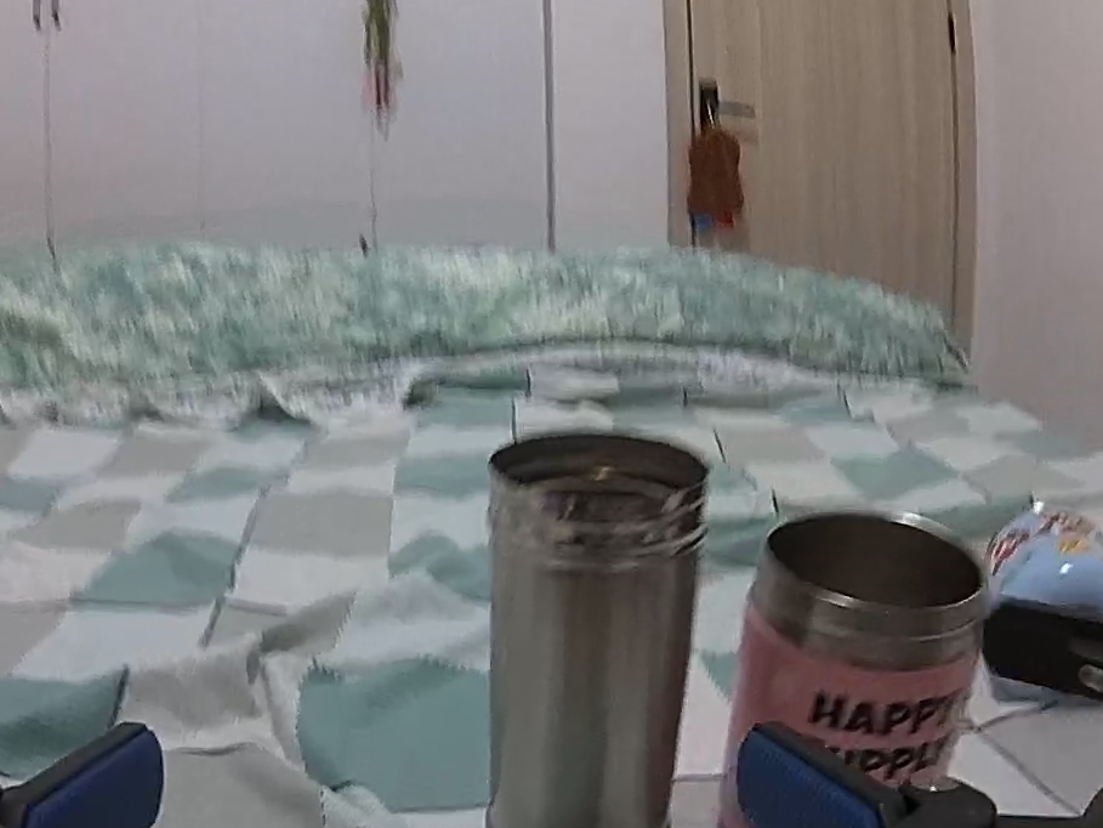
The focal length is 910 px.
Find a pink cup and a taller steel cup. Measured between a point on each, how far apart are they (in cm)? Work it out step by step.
Pink cup: at (857, 667), depth ~ 24.1 cm
Taller steel cup: at (589, 680), depth ~ 24.8 cm
Gap in the image plane ~ 7.9 cm
Depth gap = 24.8 - 24.1 = 0.7 cm
Distance = sqrt(gap in the image plane**2 + depth gap**2) = sqrt(7.9**2 + 0.7**2) = 7.9 cm
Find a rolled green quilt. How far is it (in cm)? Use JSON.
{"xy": [334, 315], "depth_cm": 111.6}
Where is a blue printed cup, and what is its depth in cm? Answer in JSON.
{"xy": [1063, 570], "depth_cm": 35.3}
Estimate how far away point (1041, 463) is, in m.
0.714
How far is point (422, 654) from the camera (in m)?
0.435
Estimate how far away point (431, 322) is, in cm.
107.8
